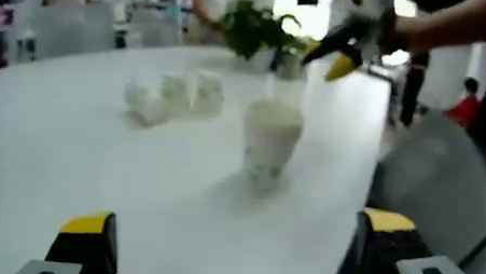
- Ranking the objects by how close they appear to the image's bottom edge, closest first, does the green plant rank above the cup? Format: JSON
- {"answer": "no"}
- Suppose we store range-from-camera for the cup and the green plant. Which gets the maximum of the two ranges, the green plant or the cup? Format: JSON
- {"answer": "the green plant"}
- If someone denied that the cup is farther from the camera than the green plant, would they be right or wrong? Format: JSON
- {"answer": "right"}
